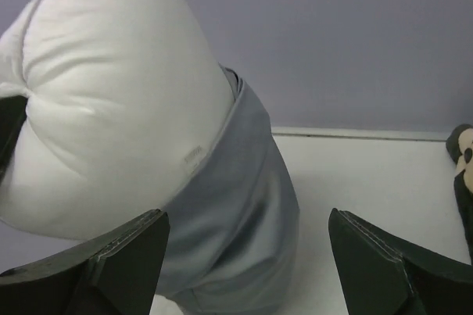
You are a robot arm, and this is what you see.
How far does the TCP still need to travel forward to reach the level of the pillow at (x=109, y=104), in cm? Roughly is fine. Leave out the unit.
14
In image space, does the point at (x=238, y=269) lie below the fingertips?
yes
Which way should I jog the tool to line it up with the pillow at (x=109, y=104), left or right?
left
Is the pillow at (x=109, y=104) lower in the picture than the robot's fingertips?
no
